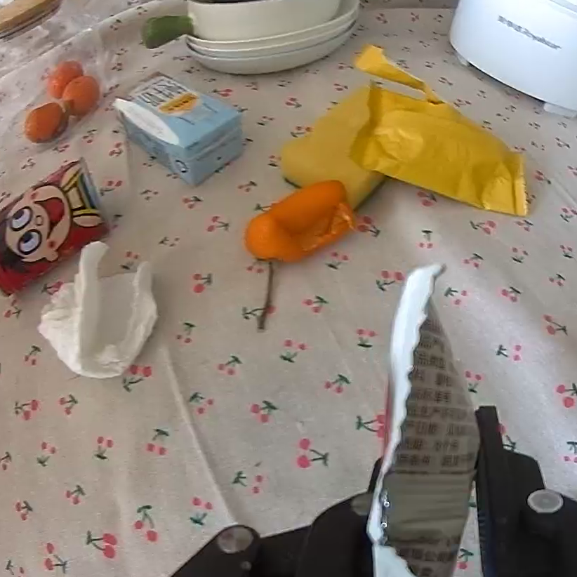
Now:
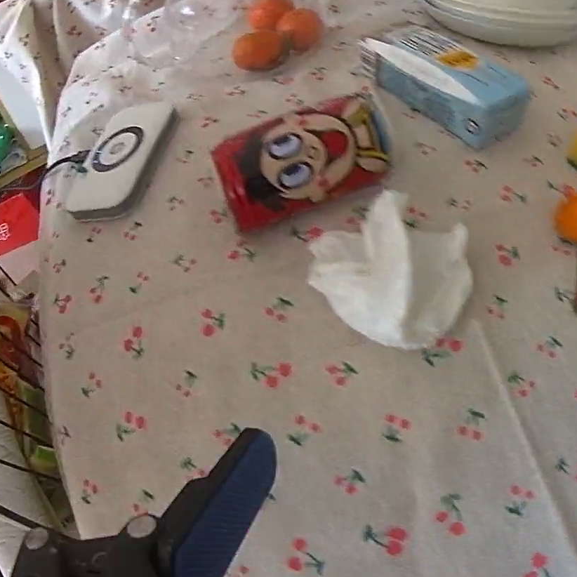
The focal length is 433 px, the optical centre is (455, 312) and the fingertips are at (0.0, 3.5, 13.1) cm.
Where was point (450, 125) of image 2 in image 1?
[172, 167]
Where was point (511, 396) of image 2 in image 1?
[190, 414]
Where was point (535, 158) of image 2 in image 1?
[250, 183]
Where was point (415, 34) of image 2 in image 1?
[155, 85]
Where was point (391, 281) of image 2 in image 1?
[73, 322]
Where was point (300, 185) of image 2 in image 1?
[35, 249]
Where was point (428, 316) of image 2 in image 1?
[111, 348]
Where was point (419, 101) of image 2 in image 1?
[151, 150]
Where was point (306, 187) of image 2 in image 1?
[39, 250]
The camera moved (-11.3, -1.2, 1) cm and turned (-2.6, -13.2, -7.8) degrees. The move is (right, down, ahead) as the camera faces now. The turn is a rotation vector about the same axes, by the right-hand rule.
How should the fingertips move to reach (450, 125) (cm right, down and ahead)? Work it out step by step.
Same point in image 1: (172, 167)
Lens distortion: too large to triangulate
Depth ≈ 25.1 cm
Right of the camera ≈ -0.3 cm
Down from the camera ≈ -11.6 cm
Offset = (right, down, depth) − fingertips = (-0.3, -11.6, 25.1) − (0.0, 3.5, 13.1) = (-0.3, -15.1, 12.0) cm
If I closed now, would that point be between the fingertips? no
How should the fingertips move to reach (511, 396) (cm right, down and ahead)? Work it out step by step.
Same point in image 1: (190, 414)
Lens distortion: too large to triangulate
Depth ≈ 19.1 cm
Right of the camera = (x − centre x) × depth / focal length = (511 − 455) × 19.1 / 433 = 2.5 cm
Down from the camera = (y − centre y) × depth / focal length = (396 − 312) × 19.1 / 433 = 3.7 cm
Offset = (right, down, depth) − fingertips = (2.5, 3.7, 19.1) − (0.0, 3.5, 13.1) = (2.5, 0.2, 6.0) cm
If I closed now, would that point be between the fingertips? no
